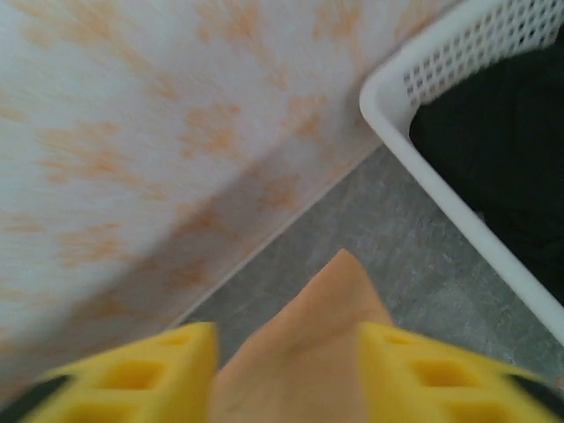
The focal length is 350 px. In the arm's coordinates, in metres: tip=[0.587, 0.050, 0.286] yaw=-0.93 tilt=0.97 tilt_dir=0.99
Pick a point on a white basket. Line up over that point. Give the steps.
White basket: at (485, 31)
Spot straight below the gripper: (417, 359)
Error right in the picture ~ 0.107 m
Error up in the picture ~ 0.256 m
Picture right, in the arm's axes = (cos(yaw), sin(yaw)) = (cos(-0.93), sin(-0.93)) = (0.598, -0.802)
Picture up, in the arm's axes = (-sin(yaw), cos(yaw)) = (0.802, 0.598)
Move = error right * picture right + error up * picture up = 0.107 * (0.598, -0.802) + 0.256 * (0.802, 0.598) = (0.269, 0.067) m
New position = tip + move = (0.587, 0.050) + (0.269, 0.067) = (0.856, 0.117) m
Distance to move = sqrt(0.269**2 + 0.067**2) = 0.277 m
Lined up to begin with (within 0.02 m)? 0.277 >= 0.02, so no
